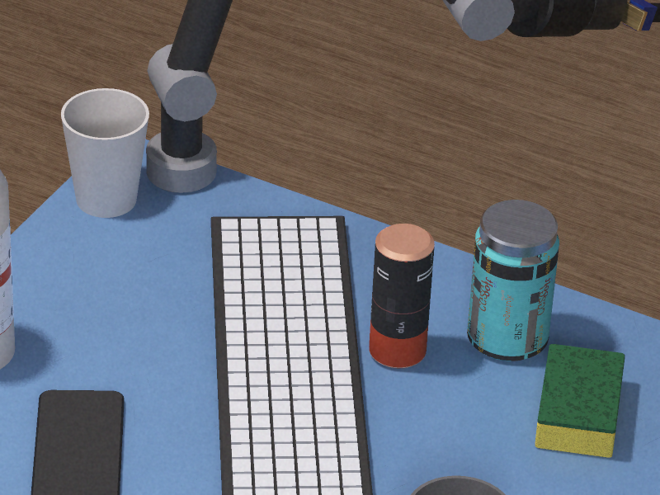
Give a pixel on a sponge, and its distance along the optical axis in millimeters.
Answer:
[580, 400], 2505 millimeters

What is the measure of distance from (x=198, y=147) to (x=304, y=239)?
0.154 metres

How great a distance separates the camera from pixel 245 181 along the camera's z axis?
9.182ft

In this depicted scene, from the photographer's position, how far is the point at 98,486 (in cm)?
243.5

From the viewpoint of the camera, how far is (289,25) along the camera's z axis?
14.696 feet

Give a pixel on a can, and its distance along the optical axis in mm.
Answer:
[401,295], 2525 mm

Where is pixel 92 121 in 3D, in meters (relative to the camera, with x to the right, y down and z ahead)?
(-0.232, -0.123, 2.749)

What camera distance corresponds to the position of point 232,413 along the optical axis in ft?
8.210

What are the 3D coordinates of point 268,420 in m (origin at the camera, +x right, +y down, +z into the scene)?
(-0.055, 0.153, 2.497)

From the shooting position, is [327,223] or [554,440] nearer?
[554,440]

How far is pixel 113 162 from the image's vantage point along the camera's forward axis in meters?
2.693

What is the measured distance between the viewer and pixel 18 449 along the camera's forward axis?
97.64 inches

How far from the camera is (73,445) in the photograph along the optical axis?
247.4 centimetres

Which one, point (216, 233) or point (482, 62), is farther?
point (482, 62)

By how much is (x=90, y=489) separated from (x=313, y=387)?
23.5cm

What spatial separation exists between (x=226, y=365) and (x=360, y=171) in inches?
64.80

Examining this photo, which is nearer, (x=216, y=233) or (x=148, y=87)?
(x=216, y=233)

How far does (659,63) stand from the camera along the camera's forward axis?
4434 mm

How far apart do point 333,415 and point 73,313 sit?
284 mm
